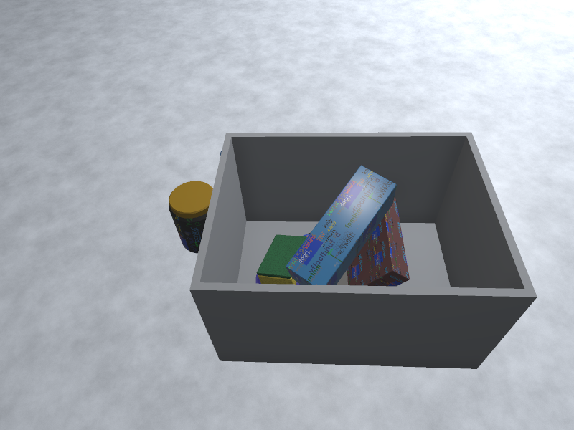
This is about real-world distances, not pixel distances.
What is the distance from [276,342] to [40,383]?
1.256 feet

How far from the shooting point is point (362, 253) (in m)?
0.687

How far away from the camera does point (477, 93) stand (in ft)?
3.637

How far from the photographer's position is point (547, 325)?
66.9cm

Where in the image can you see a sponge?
(279, 259)

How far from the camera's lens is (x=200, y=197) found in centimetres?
72.7

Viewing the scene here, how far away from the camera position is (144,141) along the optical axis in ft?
3.378

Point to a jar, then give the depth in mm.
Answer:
[190, 211], 705 mm

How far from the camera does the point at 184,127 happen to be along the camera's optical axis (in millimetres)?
1060

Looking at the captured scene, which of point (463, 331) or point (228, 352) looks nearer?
point (463, 331)

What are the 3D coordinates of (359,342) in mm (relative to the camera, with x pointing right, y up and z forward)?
(103, -181, 577)

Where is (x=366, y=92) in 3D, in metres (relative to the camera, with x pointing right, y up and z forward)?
(0.220, 0.339, 1.132)

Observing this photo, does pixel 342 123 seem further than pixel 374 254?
Yes

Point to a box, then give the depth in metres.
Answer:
[343,229], 0.600 metres

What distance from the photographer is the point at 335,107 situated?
109.2cm

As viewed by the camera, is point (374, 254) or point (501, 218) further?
point (374, 254)

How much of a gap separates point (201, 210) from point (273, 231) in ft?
0.554

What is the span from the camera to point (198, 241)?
2.488 ft

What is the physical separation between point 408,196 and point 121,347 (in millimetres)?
567

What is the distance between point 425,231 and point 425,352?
27.9 centimetres
